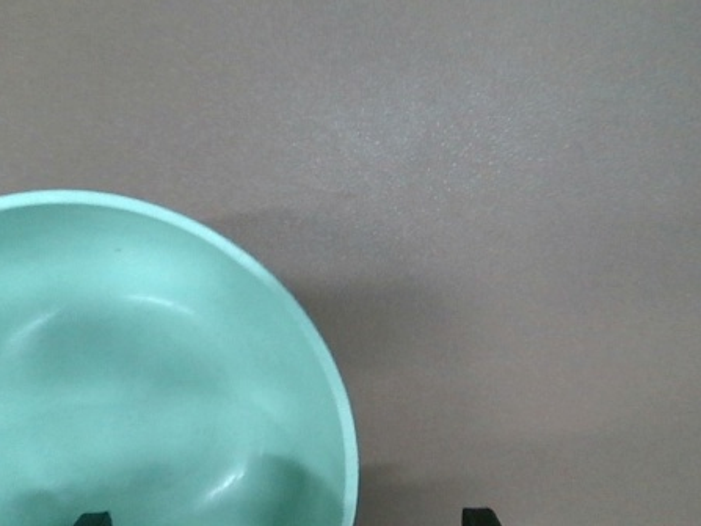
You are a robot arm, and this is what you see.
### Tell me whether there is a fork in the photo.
No, there is no fork in view.

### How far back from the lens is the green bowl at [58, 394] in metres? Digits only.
0.179

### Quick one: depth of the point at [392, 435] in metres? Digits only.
0.195

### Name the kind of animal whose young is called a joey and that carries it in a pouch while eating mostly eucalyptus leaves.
The koala

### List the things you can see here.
A mint-green bowl, a plain greyish-brown surface and two dark gripper tips at the bottom edge are in view.

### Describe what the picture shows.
A shiny mint-green bowl, cut off by the left and bottom edges, sits on a plain greyish-brown surface, with the dark tips of a gripper showing at the bottom.

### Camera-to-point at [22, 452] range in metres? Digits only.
0.178

